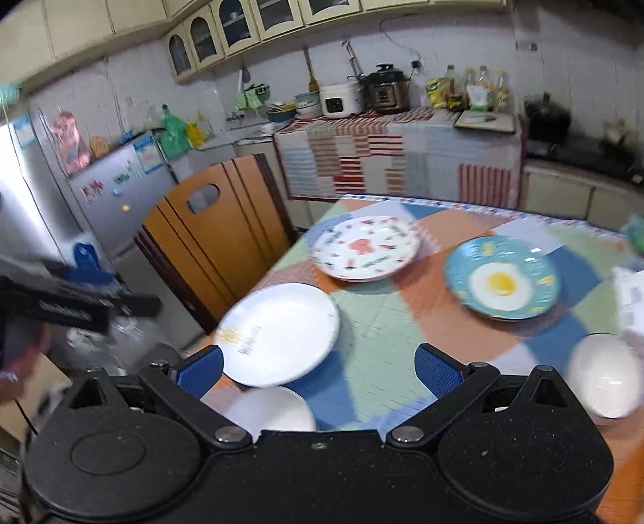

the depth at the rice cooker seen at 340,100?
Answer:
Approximately 1431mm.
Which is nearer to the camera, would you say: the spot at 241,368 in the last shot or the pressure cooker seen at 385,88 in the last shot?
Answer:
The spot at 241,368 in the last shot, I think.
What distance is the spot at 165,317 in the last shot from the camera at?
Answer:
The spot at 165,317 in the last shot sits about 1434mm away.
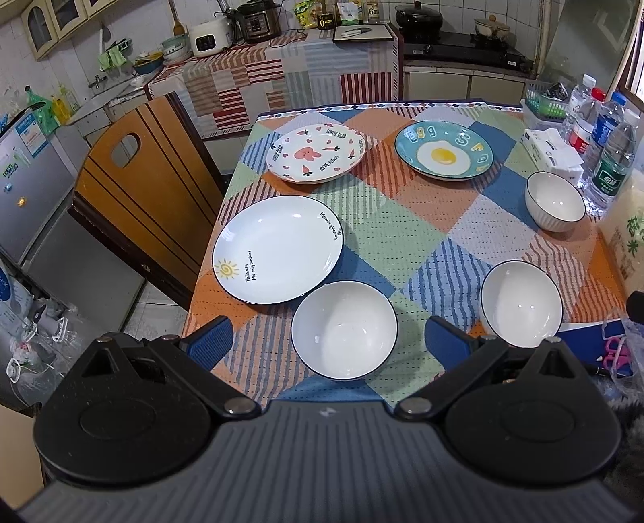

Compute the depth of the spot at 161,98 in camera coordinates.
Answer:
I'd estimate 581mm.
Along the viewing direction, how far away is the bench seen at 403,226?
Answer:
It's roughly 468mm from the lens.
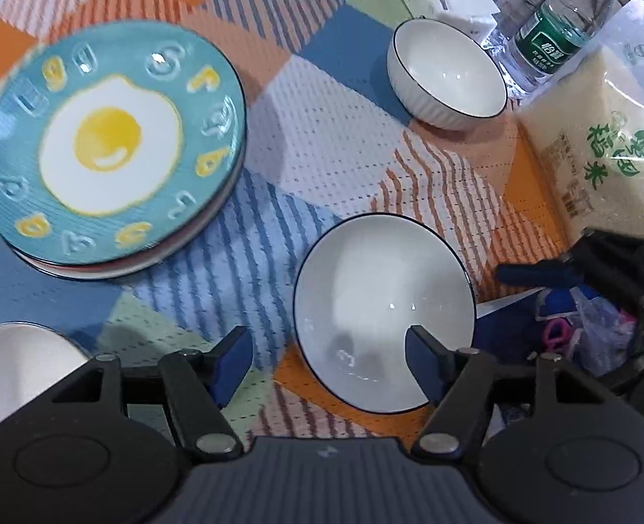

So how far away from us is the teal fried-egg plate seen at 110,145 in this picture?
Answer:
Approximately 225mm.
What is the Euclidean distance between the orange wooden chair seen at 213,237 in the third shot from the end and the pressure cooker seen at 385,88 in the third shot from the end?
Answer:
Somewhere around 1222mm.
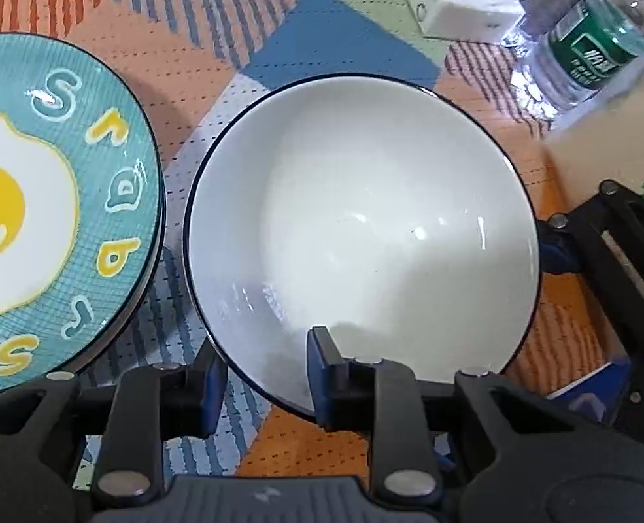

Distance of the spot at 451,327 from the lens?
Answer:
That's 174mm.
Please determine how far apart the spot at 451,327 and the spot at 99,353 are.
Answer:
They're about 152mm apart.
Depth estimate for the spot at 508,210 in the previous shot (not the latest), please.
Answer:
Somewhere near 336mm.
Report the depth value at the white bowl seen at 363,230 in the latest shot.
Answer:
178mm from the camera.
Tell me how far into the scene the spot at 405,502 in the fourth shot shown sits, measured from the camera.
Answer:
Around 61mm.
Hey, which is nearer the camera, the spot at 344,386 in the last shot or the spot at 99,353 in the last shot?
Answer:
Pretty sure it's the spot at 344,386 in the last shot.
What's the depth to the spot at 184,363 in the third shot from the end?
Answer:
Depth: 77mm.
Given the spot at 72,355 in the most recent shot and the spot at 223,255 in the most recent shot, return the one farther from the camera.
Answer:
Probably the spot at 72,355 in the most recent shot.
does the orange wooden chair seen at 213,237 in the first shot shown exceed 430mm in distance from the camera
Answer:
yes
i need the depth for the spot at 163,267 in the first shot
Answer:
Roughly 608mm from the viewpoint.
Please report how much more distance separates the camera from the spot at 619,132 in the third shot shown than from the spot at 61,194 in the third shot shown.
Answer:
Roughly 35mm.
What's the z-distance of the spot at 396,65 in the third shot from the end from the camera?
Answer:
Its depth is about 1203mm.
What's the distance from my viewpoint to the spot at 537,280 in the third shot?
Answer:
About 220mm from the camera.
